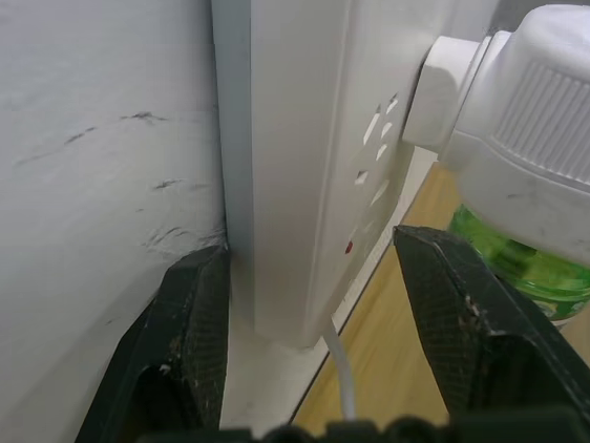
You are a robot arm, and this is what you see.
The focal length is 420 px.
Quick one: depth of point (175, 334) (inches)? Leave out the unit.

2.6

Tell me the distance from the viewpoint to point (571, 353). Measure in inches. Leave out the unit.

2.4

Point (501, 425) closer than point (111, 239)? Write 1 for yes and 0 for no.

1

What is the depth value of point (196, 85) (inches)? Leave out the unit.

3.2

